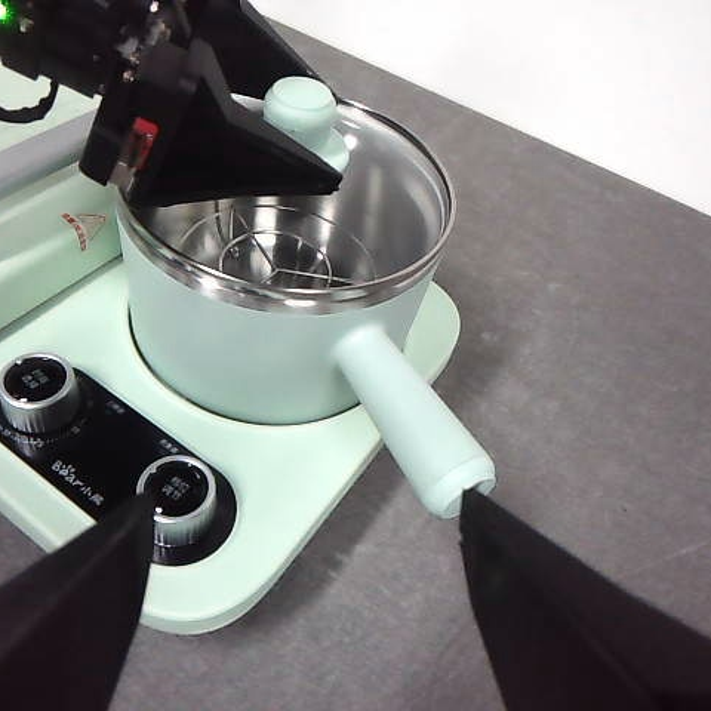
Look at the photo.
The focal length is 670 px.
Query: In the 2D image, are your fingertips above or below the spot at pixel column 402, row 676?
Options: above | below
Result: above
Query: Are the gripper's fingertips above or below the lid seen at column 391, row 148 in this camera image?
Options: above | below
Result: below
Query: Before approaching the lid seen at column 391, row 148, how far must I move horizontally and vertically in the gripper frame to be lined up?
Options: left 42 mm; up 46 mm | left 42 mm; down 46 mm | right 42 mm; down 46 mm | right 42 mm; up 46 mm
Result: right 42 mm; up 46 mm
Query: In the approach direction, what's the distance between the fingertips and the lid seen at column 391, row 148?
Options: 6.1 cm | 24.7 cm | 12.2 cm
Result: 24.7 cm
